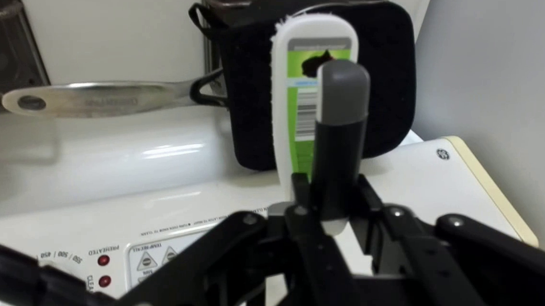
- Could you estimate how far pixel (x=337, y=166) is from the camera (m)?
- About 0.141 m.
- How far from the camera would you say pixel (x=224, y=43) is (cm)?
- About 26.8 cm.
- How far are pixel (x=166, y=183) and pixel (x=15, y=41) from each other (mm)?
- About 212 mm.
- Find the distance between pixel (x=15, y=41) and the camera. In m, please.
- About 0.338 m.
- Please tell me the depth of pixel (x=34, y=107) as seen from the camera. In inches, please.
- About 9.3 in.
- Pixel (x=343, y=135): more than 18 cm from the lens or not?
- No.
